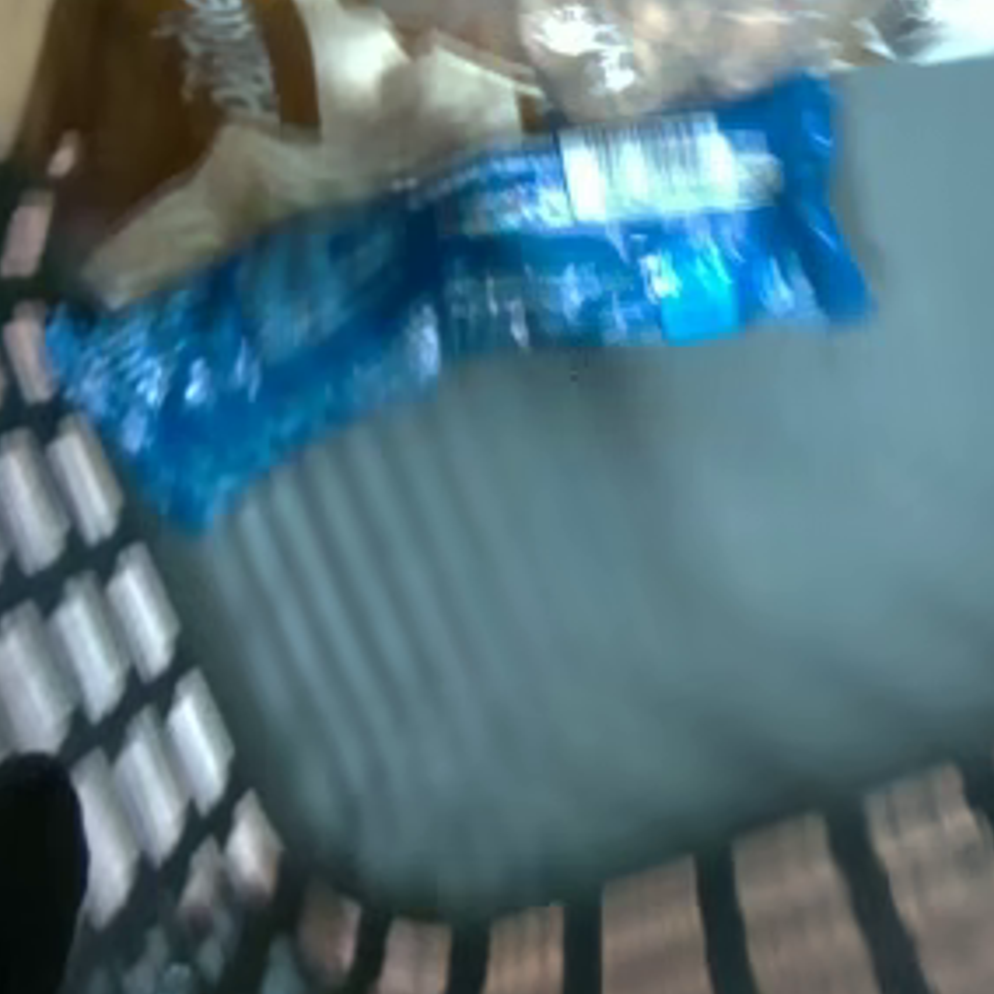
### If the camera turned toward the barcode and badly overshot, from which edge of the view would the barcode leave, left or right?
Left

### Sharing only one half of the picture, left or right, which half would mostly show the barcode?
Right

